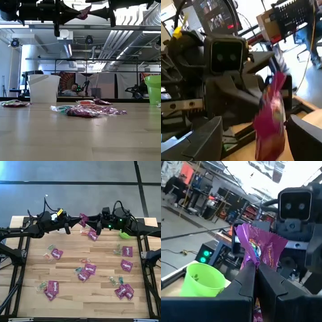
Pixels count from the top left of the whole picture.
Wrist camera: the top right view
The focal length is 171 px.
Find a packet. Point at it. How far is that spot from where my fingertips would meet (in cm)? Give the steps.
Where the fingertips would meet: at (256, 123), depth ~ 10.9 cm
Packet: at (271, 122), depth ~ 10.2 cm
Ahead = object depth - fingertip depth = 10.2 - 10.9 = -0.7 cm
Right of the fingertips ~ 0.9 cm
Down from the fingertips ~ -0.2 cm
Distance = sqrt(ahead**2 + right**2 + down**2) = sqrt((-0.7)**2 + 0.9**2 + (-0.2)**2) = 1.2 cm
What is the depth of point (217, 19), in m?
1.085
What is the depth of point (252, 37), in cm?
273.2
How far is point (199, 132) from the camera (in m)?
0.078
